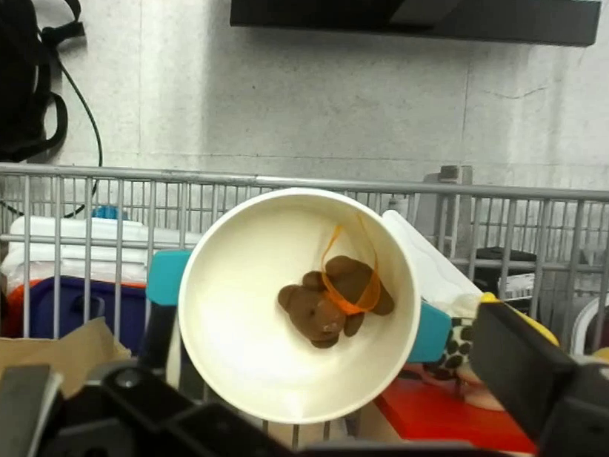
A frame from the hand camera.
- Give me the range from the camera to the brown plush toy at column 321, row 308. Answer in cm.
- Estimated at 30.7 centimetres.
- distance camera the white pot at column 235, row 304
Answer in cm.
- Somewhere near 31.6 centimetres.
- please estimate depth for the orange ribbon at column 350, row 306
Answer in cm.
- The orange ribbon at column 350, row 306 sits about 30.8 centimetres away.
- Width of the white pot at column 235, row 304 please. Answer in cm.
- Best guess: 12.5 centimetres.
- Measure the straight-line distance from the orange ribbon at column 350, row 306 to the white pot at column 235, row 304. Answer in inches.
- They're about 2.6 inches apart.
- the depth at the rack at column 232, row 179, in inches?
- I'd say 13.0 inches.
